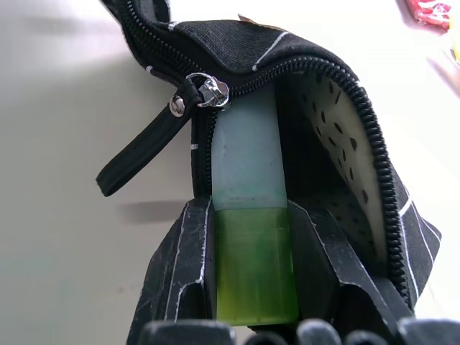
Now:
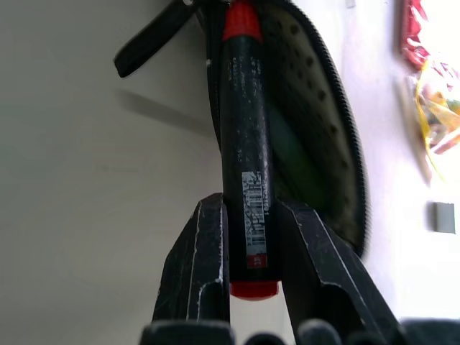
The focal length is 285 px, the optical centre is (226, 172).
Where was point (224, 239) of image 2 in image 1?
on the gripper
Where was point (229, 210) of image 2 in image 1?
on the gripper
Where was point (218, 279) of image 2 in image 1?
on the gripper
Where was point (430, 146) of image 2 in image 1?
out of view
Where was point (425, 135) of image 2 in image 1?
out of view
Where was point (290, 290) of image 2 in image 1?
on the gripper
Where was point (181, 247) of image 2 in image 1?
on the gripper
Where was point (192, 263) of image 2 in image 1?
on the gripper
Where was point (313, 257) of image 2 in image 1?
on the gripper
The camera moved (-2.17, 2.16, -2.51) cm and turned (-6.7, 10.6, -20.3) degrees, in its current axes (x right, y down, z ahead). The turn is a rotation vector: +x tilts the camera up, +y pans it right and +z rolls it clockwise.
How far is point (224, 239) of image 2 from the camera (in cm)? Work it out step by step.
Same point in image 1: it moves with the camera, so can't triangulate
Estimated depth: about 7.0 cm
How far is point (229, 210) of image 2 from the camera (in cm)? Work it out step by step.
Same point in image 1: it moves with the camera, so can't triangulate
Estimated depth: about 9.0 cm
